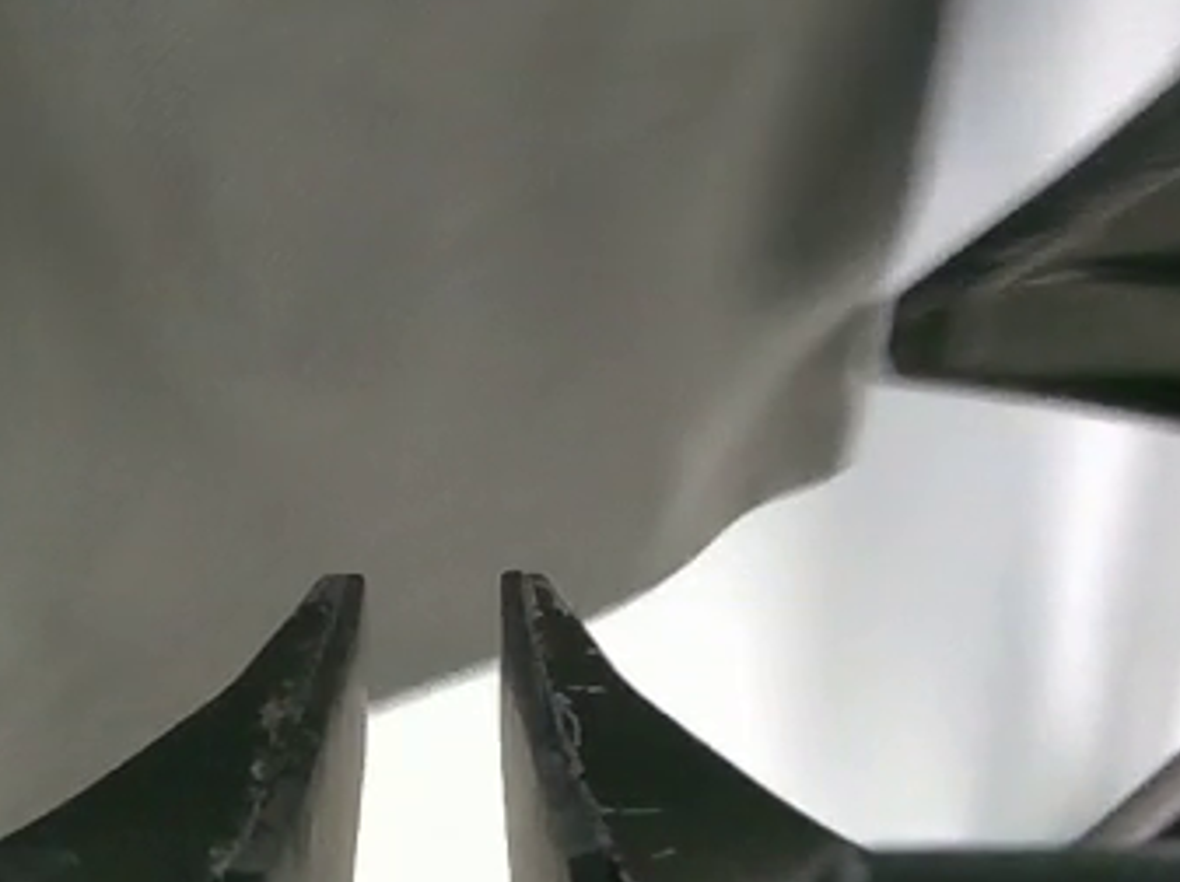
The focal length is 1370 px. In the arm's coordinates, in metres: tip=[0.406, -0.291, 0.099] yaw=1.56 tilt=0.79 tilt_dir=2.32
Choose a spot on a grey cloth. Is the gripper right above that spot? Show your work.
Grey cloth: at (302, 64)
Where the gripper would land: (133, 404)
Gap right in the image: about 0.030 m
Gap up in the image: about 0.047 m
Image right, in the arm's axes = (cos(yaw), sin(yaw)) = (cos(1.56), sin(1.56)) = (0.011, 1.000)
Image up, in the arm's axes = (-sin(yaw), cos(yaw)) = (-1.000, 0.011)
Move = gap right * image right + gap up * image up = 0.030 * (0.011, 1.000) + 0.047 * (-1.000, 0.011) = (-0.047, 0.031) m
Target = tip + move = (0.406, -0.291) + (-0.047, 0.031) = (0.359, -0.260) m
Distance to move = sqrt((-0.047)^2 + 0.031^2) = 0.056 m
Lined up (within 0.02 m)? 0.056 >= 0.02, so no
